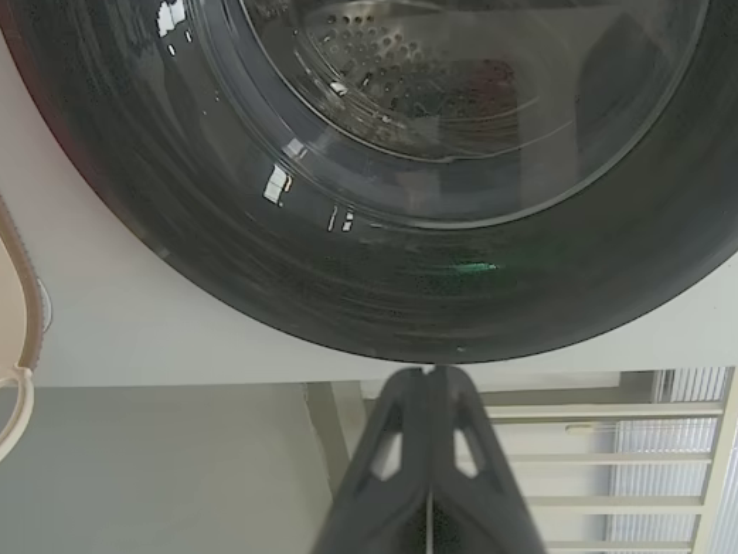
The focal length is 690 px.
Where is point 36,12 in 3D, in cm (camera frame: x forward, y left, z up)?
(41.2, 18.7, 14.9)

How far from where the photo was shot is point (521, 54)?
17.92 inches

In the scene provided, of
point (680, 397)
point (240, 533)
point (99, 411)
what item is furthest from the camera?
point (680, 397)

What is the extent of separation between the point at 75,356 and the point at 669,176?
499 mm

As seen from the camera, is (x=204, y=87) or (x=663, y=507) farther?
(x=663, y=507)

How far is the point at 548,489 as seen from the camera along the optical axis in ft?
6.481

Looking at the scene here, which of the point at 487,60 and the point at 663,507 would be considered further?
the point at 663,507

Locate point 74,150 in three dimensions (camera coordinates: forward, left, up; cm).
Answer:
(45.4, 18.3, 7.8)

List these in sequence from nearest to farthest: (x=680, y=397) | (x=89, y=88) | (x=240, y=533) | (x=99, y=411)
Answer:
(x=89, y=88)
(x=99, y=411)
(x=240, y=533)
(x=680, y=397)

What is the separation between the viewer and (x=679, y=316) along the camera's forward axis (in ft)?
1.700

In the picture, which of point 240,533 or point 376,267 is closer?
point 376,267

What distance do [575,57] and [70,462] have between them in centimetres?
70.4

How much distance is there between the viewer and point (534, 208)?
466mm

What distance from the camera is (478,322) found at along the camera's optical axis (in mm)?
490

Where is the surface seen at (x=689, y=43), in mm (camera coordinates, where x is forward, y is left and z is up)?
(404, -192, 140)

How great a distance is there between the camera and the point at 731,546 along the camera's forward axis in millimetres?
2030

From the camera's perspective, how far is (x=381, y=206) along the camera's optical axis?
49.7cm

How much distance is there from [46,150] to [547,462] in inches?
67.69

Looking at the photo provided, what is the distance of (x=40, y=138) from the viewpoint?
0.498 metres

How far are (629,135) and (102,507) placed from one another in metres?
0.760

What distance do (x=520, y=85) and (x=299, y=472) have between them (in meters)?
1.377

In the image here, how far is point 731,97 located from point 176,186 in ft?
1.136

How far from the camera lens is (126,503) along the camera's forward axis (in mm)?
924
